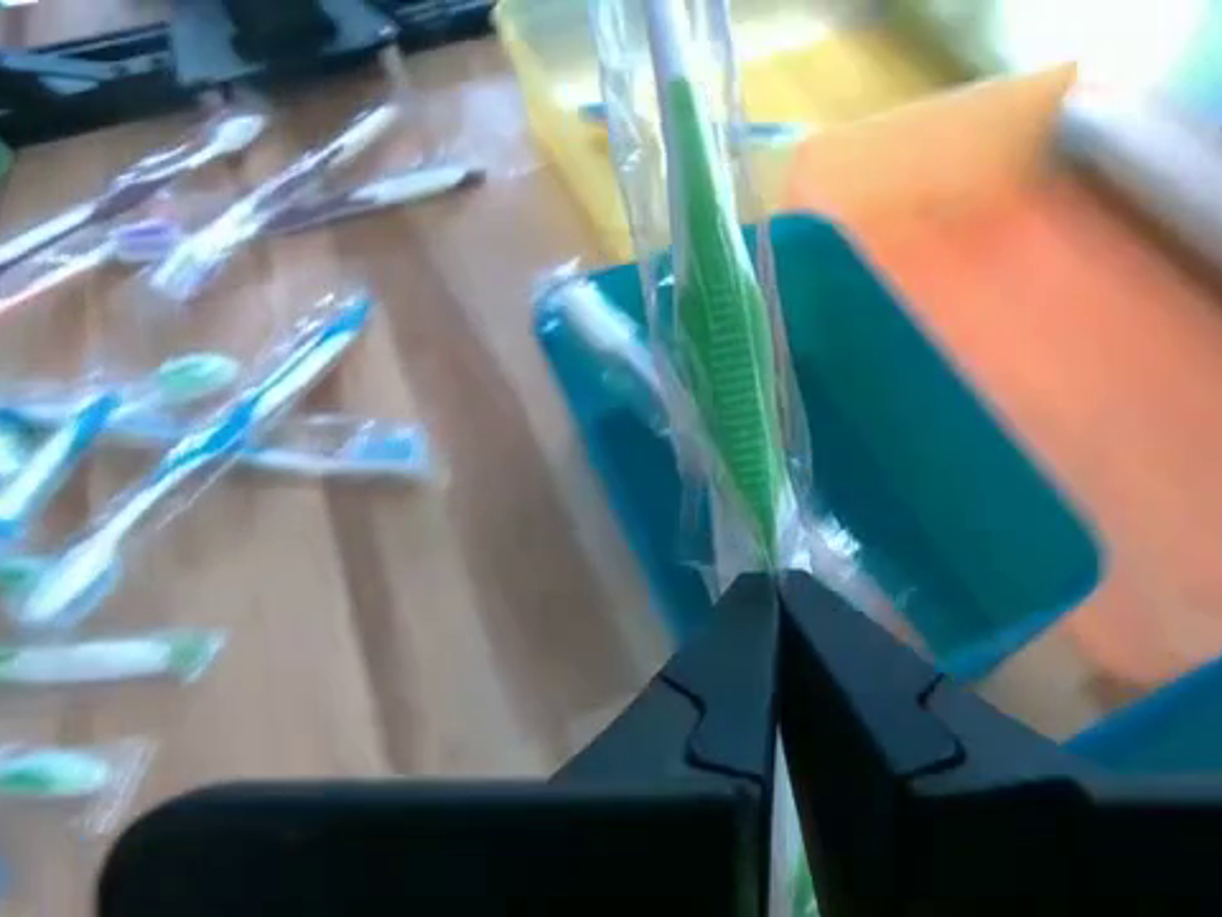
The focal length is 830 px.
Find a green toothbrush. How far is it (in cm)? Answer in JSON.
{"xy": [721, 309], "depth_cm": 10.7}
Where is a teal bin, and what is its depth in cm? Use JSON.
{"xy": [930, 485], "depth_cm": 30.8}
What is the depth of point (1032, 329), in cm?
37.9
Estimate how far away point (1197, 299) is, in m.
0.387
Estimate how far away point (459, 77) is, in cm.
50.7
